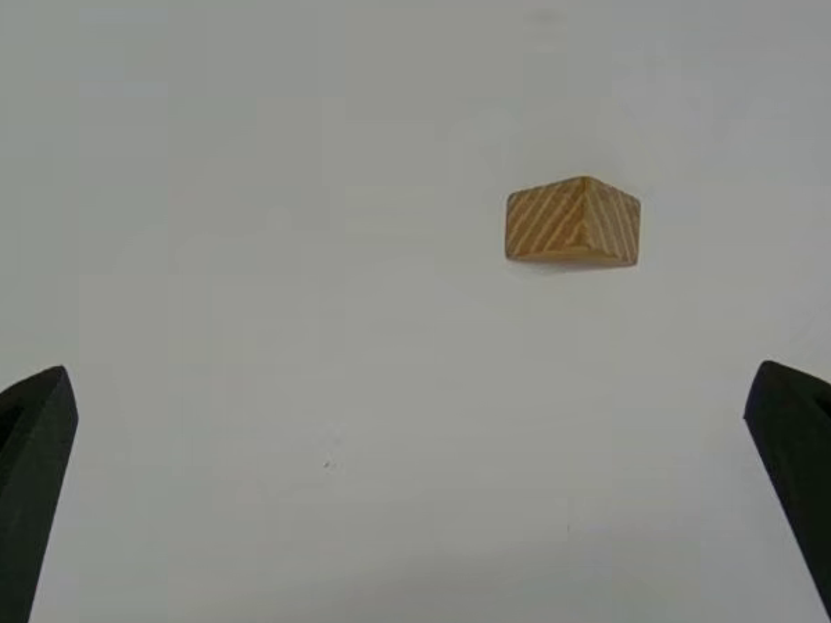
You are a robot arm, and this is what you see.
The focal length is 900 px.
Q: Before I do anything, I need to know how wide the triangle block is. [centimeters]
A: Approximately 3.1 cm.
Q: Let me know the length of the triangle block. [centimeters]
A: 5.0 cm end to end.
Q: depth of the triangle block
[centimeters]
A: 31.3 cm from the camera.
